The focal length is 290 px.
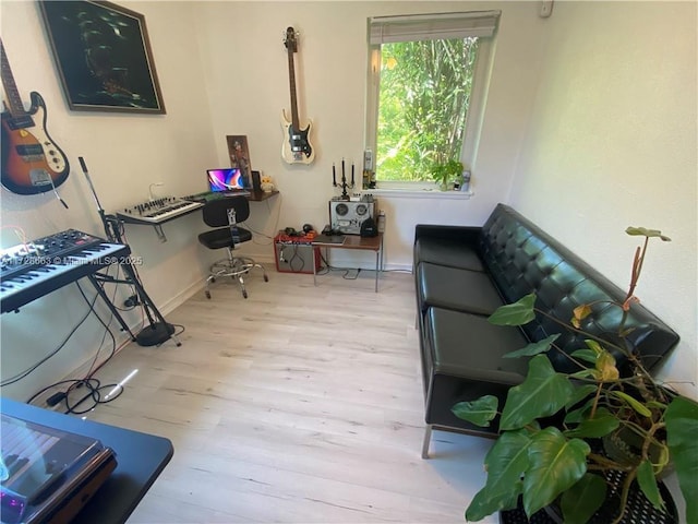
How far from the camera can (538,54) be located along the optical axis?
2234 millimetres

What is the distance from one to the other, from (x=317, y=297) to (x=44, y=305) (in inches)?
69.3

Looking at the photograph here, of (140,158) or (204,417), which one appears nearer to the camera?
(204,417)

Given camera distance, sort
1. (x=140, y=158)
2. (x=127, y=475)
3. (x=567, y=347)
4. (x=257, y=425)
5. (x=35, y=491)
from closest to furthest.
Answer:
(x=35, y=491) → (x=127, y=475) → (x=567, y=347) → (x=257, y=425) → (x=140, y=158)

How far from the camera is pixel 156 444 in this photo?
2.43ft

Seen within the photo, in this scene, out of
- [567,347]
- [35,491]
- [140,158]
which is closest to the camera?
[35,491]

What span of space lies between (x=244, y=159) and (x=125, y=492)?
286 cm

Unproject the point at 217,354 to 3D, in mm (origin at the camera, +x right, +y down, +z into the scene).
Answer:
(-902, 632, 2023)

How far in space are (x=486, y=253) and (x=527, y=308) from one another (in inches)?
56.7

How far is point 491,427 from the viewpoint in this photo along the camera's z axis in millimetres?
1220

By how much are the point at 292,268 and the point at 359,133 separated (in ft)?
4.87

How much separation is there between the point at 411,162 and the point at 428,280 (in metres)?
1.40

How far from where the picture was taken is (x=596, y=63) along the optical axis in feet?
5.16

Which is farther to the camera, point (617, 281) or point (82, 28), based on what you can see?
point (82, 28)

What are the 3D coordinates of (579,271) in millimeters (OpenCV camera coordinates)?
(1076, 43, 1376)

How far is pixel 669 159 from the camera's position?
1.09m

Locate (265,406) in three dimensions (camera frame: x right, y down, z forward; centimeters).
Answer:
(-46, 80, 164)

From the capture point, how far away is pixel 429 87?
8.52 ft

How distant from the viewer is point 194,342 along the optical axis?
2.14 metres

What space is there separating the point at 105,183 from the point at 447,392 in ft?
7.83

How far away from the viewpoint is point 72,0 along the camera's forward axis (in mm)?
1671

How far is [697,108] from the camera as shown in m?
1.00

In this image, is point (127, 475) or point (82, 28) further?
point (82, 28)
